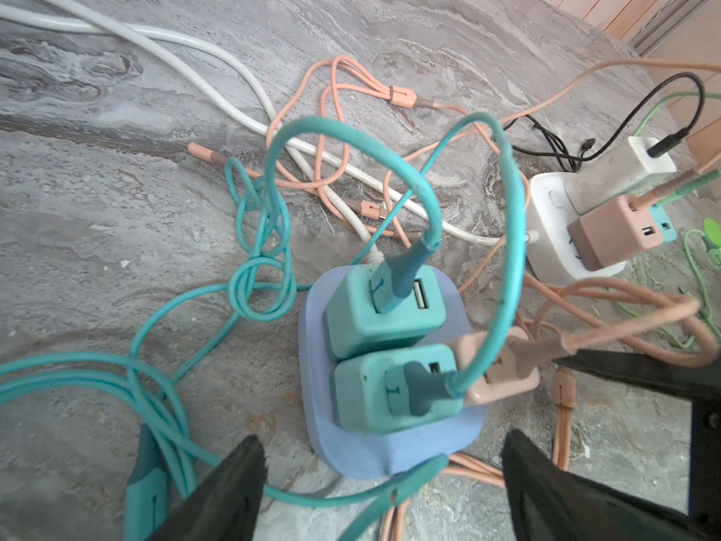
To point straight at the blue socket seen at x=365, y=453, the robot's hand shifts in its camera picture down.
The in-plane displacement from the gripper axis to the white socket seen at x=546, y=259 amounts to 136 millimetres right and 21 millimetres down.
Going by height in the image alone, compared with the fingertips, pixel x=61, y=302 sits higher.
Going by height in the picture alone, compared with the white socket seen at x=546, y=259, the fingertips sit lower.
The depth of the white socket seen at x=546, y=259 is 256 millimetres.
